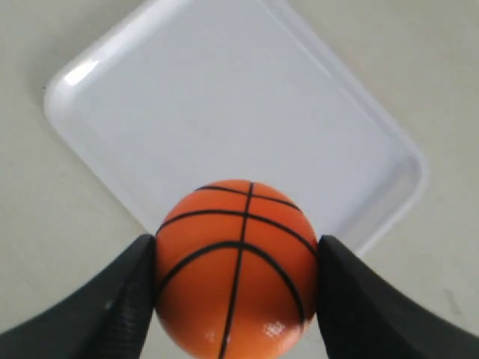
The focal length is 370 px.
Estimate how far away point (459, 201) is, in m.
0.306
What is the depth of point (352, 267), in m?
0.095
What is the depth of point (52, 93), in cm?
27.2
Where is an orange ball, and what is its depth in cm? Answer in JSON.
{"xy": [236, 263], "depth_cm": 9.7}
